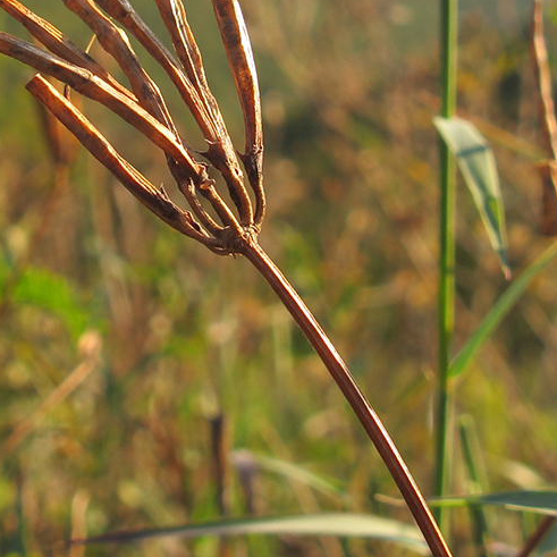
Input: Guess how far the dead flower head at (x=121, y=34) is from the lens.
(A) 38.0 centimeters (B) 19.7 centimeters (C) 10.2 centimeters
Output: C
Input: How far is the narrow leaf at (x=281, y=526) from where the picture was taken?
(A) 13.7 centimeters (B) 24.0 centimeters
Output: A
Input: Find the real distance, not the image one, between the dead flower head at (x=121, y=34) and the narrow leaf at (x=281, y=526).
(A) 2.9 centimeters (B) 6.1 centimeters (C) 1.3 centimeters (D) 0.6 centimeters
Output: B
